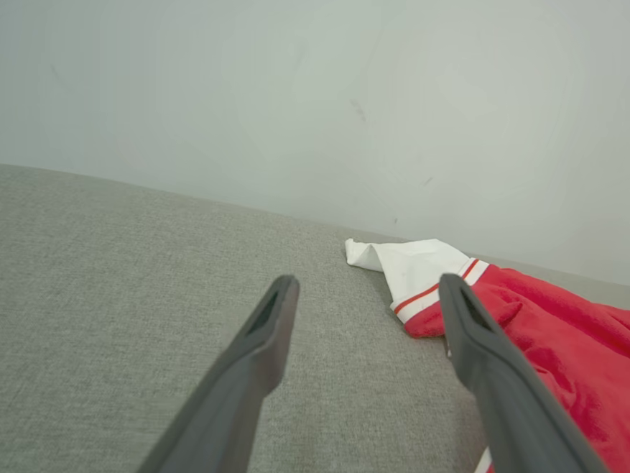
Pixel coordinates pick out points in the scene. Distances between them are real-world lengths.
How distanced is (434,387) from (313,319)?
8.2 centimetres

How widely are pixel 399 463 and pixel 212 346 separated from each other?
0.108 metres

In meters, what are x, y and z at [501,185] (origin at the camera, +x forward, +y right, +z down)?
(0.639, 0.354, -0.096)

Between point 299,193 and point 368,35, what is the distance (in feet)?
0.877

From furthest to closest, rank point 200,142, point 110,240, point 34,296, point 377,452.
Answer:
point 200,142 → point 110,240 → point 34,296 → point 377,452

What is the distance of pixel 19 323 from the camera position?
0.185 meters

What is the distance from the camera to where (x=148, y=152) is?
0.575 meters

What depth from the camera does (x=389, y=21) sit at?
0.486 metres

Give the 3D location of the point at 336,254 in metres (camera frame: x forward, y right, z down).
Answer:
(0.306, 0.019, 0.016)

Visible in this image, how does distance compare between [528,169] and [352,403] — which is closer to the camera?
[352,403]

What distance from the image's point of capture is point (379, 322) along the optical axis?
237 mm

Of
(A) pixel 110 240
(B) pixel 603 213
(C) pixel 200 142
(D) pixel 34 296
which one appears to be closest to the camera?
(D) pixel 34 296

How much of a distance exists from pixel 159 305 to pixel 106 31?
44.9cm

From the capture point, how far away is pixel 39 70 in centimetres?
50.8

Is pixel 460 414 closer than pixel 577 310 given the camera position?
Yes

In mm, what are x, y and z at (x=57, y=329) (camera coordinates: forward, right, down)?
(186, -125, 45)

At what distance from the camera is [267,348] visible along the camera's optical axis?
0.265ft

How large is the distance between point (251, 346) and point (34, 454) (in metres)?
0.120

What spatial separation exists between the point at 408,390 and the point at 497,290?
5.81 inches

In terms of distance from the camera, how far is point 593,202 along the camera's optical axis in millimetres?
668

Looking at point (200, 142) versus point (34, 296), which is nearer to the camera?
point (34, 296)

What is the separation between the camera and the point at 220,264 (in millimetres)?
258

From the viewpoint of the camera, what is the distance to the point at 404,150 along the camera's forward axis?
0.590m
